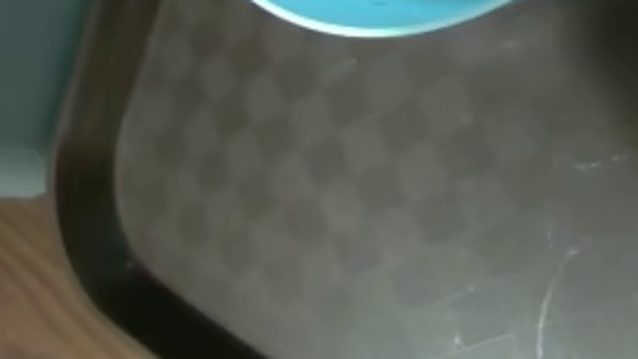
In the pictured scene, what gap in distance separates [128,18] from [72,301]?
98 mm

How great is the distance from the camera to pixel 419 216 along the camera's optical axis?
0.198 meters

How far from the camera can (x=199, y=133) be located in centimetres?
23.6

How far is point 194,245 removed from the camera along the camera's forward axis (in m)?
0.239

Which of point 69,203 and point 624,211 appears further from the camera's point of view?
point 69,203

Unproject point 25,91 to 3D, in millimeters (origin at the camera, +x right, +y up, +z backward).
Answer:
(-90, 27, -244)

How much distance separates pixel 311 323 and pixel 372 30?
0.319 ft

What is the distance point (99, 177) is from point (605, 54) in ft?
0.523

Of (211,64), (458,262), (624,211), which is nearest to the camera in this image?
(624,211)

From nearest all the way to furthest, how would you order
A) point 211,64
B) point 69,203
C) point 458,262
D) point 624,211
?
point 624,211
point 458,262
point 211,64
point 69,203

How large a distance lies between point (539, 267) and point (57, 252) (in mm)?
168

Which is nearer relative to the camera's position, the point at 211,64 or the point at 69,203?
the point at 211,64

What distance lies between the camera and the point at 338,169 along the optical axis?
8.28 inches

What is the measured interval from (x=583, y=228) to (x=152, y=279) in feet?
0.432

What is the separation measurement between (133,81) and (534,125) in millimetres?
129

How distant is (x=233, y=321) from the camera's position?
232 millimetres

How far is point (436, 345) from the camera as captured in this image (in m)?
0.198

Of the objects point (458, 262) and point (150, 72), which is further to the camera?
point (150, 72)

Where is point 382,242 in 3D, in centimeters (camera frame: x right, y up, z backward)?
(1.6, -1.6, -20.5)

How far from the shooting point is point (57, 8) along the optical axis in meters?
0.239

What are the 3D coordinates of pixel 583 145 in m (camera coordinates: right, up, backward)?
(0.059, 0.008, -0.175)

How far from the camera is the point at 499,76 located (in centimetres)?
18.5

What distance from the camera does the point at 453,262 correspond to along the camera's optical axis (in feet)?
0.637
